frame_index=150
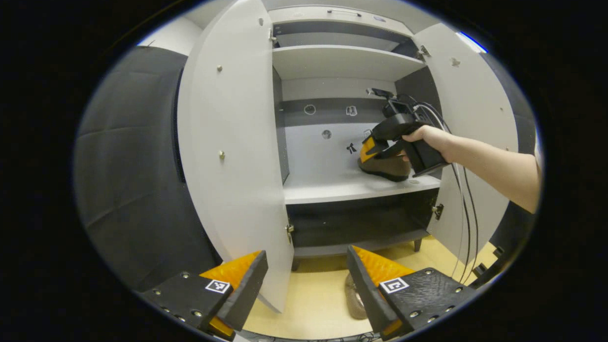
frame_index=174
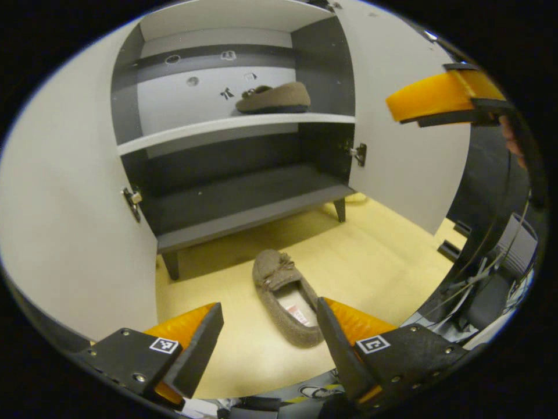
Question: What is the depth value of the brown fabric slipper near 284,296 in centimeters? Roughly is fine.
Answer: 29

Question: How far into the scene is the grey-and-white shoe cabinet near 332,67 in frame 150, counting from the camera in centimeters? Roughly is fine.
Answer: 46

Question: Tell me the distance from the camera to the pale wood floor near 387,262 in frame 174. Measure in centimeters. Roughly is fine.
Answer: 37

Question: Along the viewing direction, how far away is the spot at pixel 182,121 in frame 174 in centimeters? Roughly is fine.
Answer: 44

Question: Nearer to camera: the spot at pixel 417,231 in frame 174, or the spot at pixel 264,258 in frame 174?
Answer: spot at pixel 264,258 in frame 174

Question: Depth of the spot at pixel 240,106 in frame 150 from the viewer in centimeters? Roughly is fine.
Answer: 16

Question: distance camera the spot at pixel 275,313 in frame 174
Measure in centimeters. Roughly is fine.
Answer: 25

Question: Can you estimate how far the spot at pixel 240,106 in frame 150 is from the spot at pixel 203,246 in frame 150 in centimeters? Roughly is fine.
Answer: 109

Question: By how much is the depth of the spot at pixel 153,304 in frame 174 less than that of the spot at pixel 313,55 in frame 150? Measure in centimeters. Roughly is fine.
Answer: 21

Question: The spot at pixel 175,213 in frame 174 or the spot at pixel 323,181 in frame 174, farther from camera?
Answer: spot at pixel 323,181 in frame 174

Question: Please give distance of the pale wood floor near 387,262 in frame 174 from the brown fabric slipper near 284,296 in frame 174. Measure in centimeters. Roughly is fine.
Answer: 26

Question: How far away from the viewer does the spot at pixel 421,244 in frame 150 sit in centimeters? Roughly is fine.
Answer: 43

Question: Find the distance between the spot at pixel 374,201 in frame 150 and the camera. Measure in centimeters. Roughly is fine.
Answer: 61

